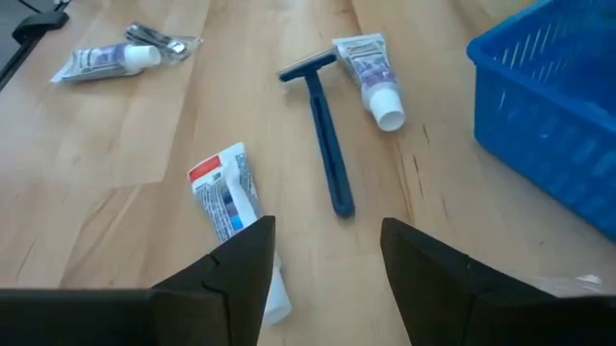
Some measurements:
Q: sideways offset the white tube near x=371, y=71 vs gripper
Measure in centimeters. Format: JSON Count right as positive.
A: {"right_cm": 2.8}
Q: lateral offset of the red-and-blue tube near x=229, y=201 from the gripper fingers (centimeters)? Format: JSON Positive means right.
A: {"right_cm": -4.7}
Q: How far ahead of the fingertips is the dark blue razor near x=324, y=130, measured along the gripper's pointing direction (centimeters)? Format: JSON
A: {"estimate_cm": 8.4}
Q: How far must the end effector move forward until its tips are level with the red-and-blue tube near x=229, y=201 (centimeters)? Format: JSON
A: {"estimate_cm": 4.1}
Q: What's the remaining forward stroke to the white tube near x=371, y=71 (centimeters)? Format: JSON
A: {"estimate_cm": 9.6}
